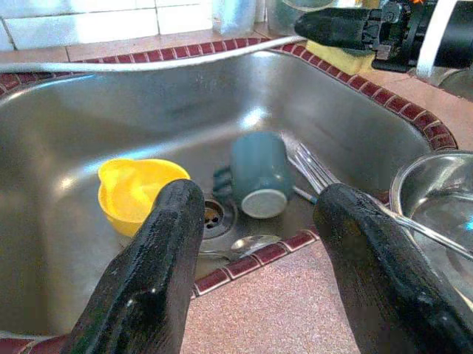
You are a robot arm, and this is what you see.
Out of the spoon and the metal dish at (x=431, y=192), which one is the farther away?
=> the spoon
Please work out how wide the mug is. I need it in cm. No need to be exact.
=> 9 centimeters
depth of the mug
I need it in cm. No need to be exact.
=> 37 centimeters
